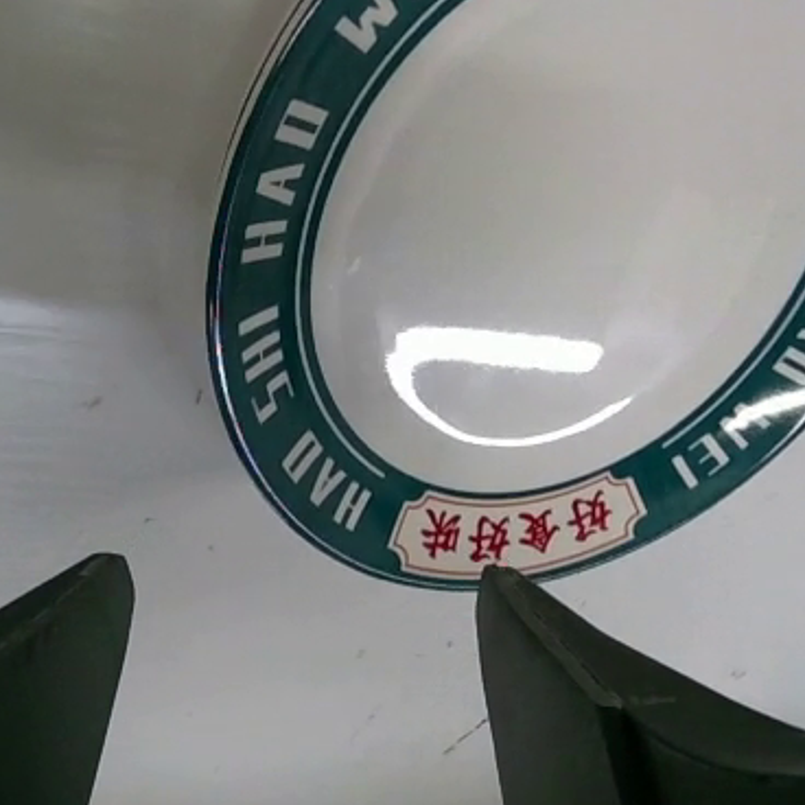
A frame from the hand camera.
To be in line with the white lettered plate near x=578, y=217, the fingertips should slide 6 cm to the right.
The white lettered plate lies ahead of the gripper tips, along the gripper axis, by 9 cm.
